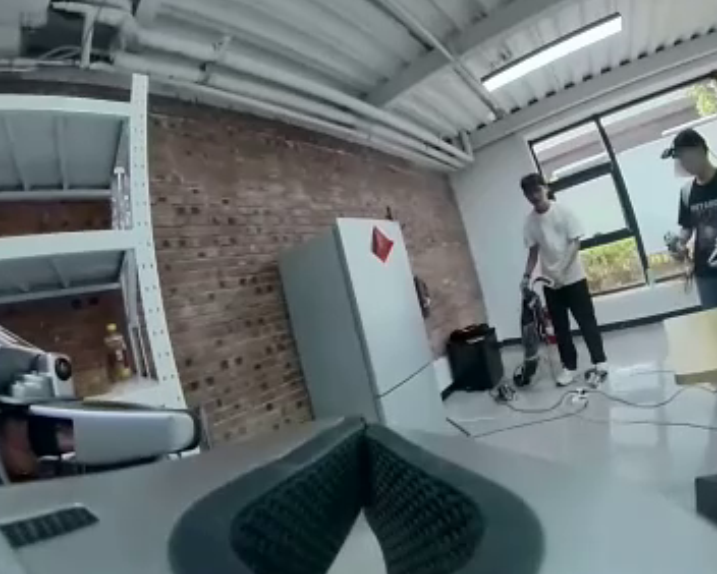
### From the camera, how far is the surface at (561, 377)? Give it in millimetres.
approx. 2111mm

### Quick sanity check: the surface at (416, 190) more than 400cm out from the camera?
no

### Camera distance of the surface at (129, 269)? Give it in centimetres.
approx. 93cm

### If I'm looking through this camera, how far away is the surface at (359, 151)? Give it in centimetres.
approx. 254cm

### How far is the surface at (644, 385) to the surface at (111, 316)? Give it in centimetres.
approx. 304cm

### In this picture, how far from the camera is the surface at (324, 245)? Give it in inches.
approx. 55in

